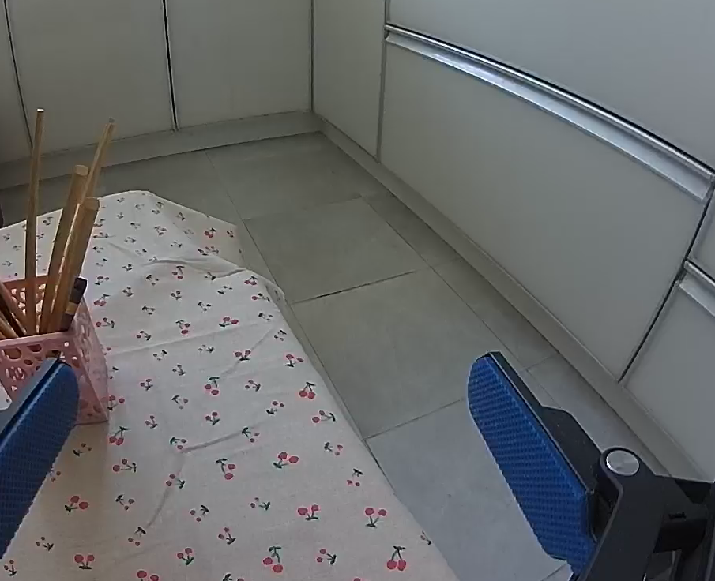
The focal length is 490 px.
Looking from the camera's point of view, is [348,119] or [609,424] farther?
[348,119]

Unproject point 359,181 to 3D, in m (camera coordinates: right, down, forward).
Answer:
(0.009, -0.274, 1.210)

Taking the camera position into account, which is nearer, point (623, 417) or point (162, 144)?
point (623, 417)

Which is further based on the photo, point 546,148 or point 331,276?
point 331,276

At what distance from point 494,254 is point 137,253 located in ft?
1.928

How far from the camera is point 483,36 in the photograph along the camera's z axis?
679mm

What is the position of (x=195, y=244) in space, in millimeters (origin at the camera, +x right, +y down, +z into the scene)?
(-175, -49, 507)

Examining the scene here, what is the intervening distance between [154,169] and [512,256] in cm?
93.4

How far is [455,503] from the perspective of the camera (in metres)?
0.579

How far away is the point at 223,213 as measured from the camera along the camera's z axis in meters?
1.052

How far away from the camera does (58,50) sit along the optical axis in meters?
0.906

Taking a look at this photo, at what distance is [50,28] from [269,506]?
1156 mm

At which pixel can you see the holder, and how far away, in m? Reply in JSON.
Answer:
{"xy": [21, 350], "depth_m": 0.259}

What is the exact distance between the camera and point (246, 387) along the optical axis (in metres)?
0.375

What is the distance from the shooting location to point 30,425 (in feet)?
0.254

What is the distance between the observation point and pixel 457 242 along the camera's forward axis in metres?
0.984

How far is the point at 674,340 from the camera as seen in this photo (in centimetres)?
52.2

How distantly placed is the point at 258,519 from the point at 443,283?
2.243 ft
